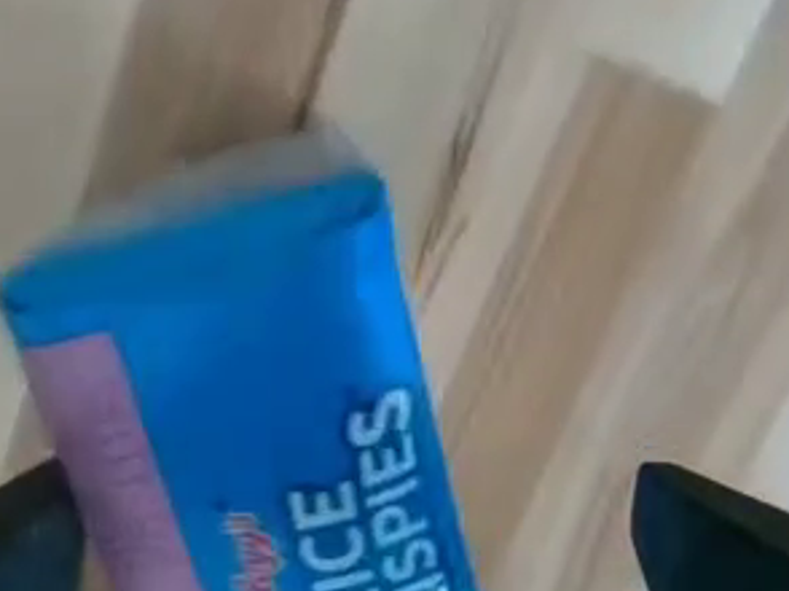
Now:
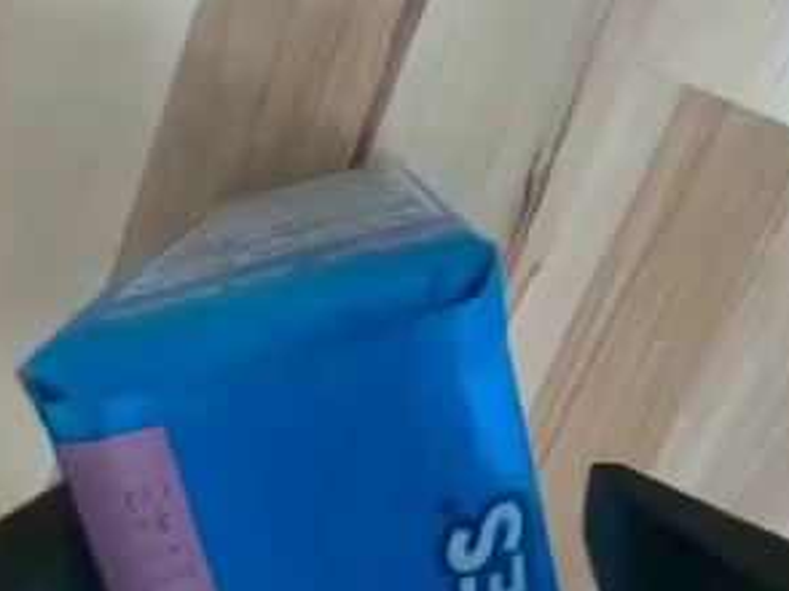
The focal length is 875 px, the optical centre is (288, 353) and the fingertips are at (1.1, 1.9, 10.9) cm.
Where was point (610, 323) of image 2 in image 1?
[532, 274]
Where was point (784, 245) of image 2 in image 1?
[687, 200]
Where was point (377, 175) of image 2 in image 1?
[314, 135]
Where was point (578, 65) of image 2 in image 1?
[497, 36]
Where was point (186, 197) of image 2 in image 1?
[140, 155]
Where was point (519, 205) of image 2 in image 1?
[447, 167]
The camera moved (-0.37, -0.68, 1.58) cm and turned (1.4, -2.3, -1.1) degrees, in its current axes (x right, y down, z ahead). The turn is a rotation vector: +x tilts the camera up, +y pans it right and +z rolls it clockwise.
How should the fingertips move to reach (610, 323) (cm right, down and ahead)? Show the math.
In image 1: (532, 274)
Lens distortion: small
With the camera's turn undone = (532, 274) rotated by (-1.4, 2.3, 1.1) degrees = (571, 300)
Parallax in x = 571 - 610 = -39 px
Pixels from centre = 571 - 288 = 283 px
Depth = (focal length * move right - pixels from centre * move ahead) / parallax = (875 * (-0.37) - 283 * 1.58) / (-39) = (-323.75 - 447.14) / (-39) = -770.89 / (-39) = 19.8 cm
Right of the camera = (x - centre x) * depth / focal length = (610 - 288) * 19.8 / 875 = 7.3 cm
Down from the camera = (y - centre y) * depth / focal length = (323 - 353) * 19.8 / 875 = -0.7 cm
From the fingertips = (right, down, depth) - fingertips = (7.3, -0.7, 19.8) - (1.1, 1.9, 10.9) = (6.2, -2.6, 8.9) cm
Between the fingers? no
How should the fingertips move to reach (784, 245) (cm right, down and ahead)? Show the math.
In image 1: (687, 200)
Lens distortion: small
With the camera's turn undone = (687, 200) rotated by (-1.4, 2.3, 1.1) degrees = (731, 227)
Parallax in x = 731 - 784 = -53 px
Pixels from centre = 731 - 288 = 443 px
Depth = (focal length * move right - pixels from centre * move ahead) / parallax = (875 * (-0.37) - 443 * 1.58) / (-53) = (-323.75 - 699.94) / (-53) = -1023.69 / (-53) = 19.3 cm
Right of the camera = (x - centre x) * depth / focal length = (784 - 288) * 19.3 / 875 = 10.9 cm
Down from the camera = (y - centre y) * depth / focal length = (245 - 353) * 19.3 / 875 = -2.4 cm
From the fingertips = (right, down, depth) - fingertips = (10.9, -2.4, 19.3) - (1.1, 1.9, 10.9) = (9.8, -4.3, 8.4) cm
Between the fingers? no
